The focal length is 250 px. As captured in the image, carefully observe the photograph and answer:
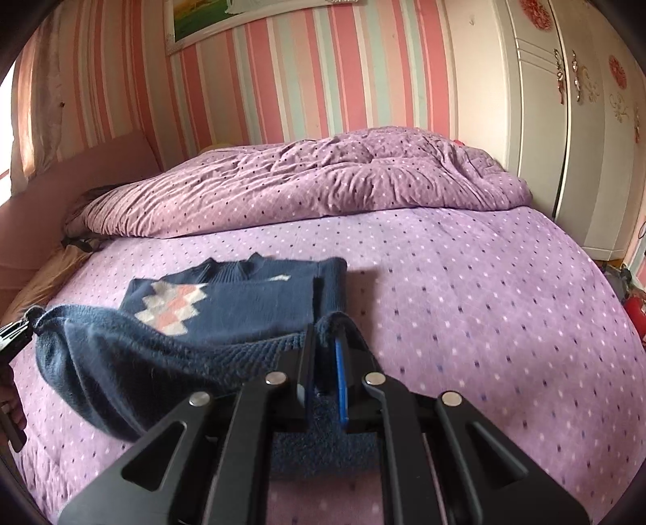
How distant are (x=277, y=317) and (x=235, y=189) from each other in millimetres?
487

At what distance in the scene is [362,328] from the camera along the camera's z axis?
1.157 feet

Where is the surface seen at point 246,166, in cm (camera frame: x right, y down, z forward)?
(-26.2, -33.6, 77.4)

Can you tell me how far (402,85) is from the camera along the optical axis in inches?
44.72

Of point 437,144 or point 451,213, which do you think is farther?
point 437,144

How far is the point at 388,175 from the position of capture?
625 millimetres

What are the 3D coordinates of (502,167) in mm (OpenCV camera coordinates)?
(787, -433, 822)

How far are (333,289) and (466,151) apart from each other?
2.621 ft

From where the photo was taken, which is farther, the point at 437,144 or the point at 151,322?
the point at 437,144

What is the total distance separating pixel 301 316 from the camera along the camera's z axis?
0.345m

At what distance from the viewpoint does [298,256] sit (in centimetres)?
52.6

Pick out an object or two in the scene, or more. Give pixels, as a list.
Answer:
- white wardrobe (586,121)
- ribbed hem (133,360)

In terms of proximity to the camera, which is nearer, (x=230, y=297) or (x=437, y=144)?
(x=230, y=297)

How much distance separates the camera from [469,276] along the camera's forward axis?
396 mm

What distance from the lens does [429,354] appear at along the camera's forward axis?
0.296 m

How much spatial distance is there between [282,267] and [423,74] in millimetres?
1448

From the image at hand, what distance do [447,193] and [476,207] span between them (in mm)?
103

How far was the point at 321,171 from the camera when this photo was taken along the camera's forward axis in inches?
27.07
